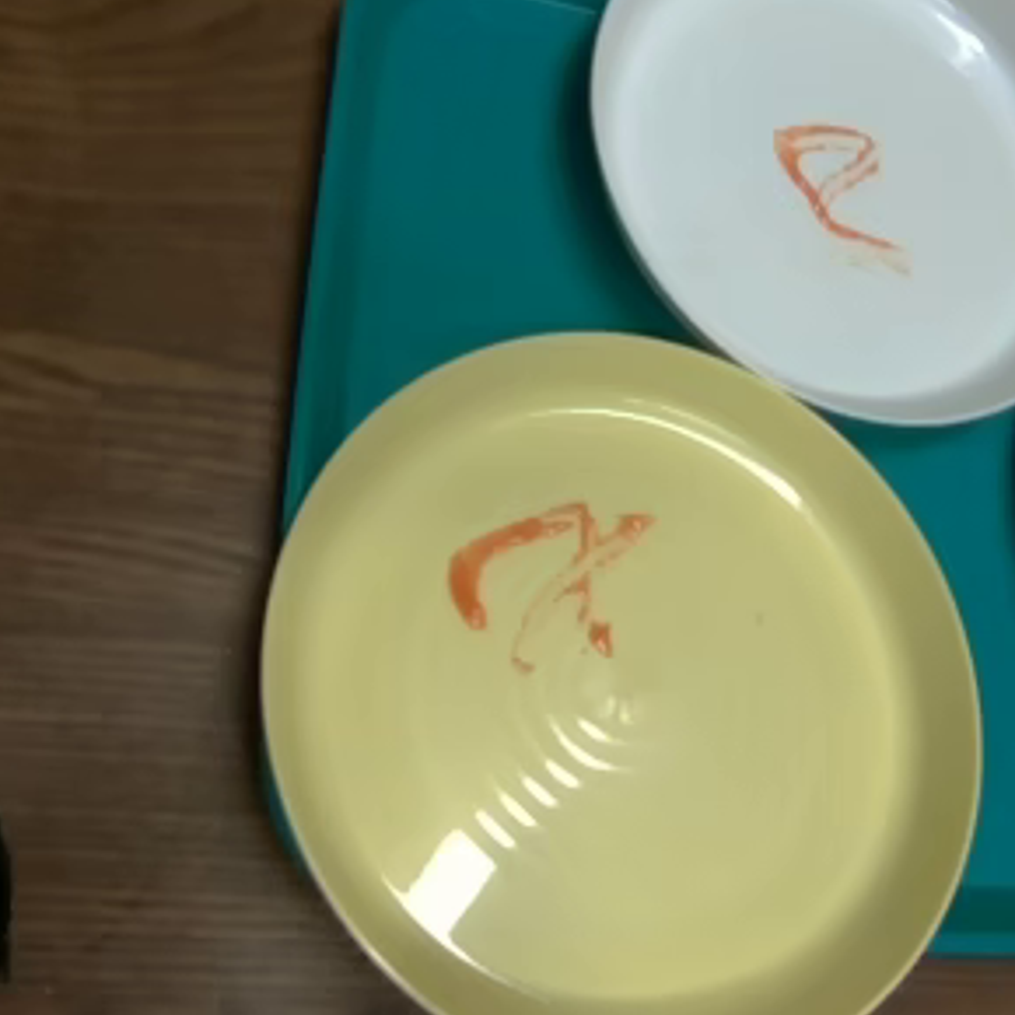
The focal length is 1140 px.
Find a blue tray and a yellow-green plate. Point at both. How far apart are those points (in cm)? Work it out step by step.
Blue tray: pixel (467, 257), depth ≈ 33.6 cm
Yellow-green plate: pixel (624, 687), depth ≈ 29.3 cm
Difference across the image ≈ 12.6 cm
Depth difference = 33.6 - 29.3 = 4.3 cm
Distance = sqrt(difference across the image^2 + depth difference^2) = sqrt(12.6^2 + 4.3^2) = 13.3 cm
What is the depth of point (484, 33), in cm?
36.4
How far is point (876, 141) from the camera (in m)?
0.38
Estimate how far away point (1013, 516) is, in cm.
35.7
